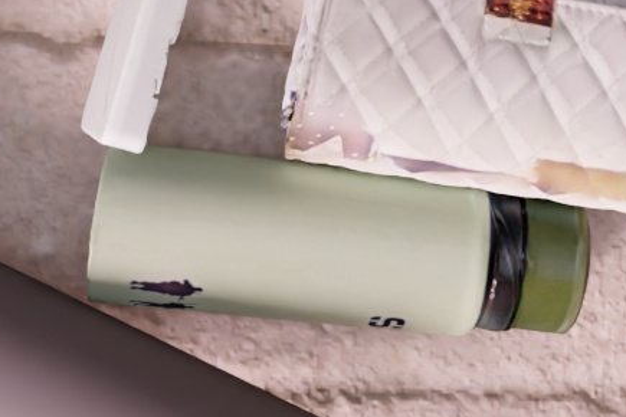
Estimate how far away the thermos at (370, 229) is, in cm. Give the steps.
Edge pixels: (91, 220), (589, 267)
Physical size across the view ≈ 24.0 cm
Size in pixels = √((589 − 91)² + (267 − 220)²) = 500 px
Focal length ≈ 1320 px
Depth = focal length × physical size ÷ size in pixels = 1320 × 24.0 ÷ 500 = 63.4 cm
